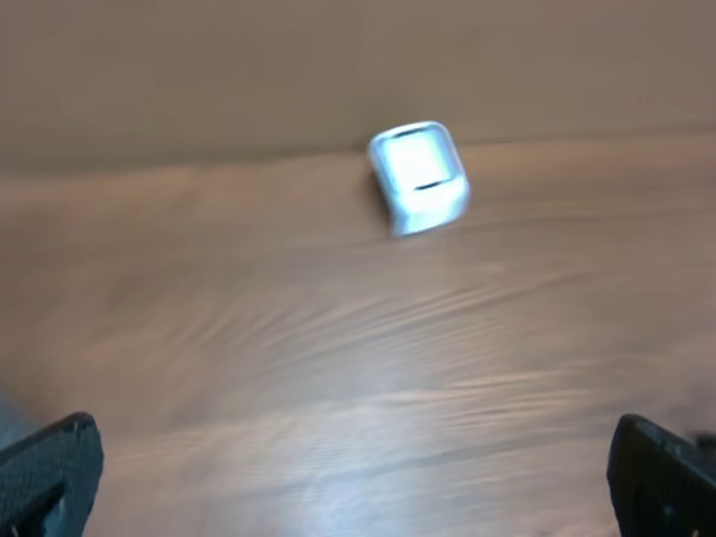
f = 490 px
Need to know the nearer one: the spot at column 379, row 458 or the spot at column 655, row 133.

The spot at column 379, row 458.

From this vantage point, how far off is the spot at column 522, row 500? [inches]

19.8 in.

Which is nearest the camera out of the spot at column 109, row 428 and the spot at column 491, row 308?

The spot at column 109, row 428.

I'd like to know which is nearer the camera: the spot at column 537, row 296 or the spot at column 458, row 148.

The spot at column 537, row 296.

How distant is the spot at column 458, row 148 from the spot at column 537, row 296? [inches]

10.8 in.

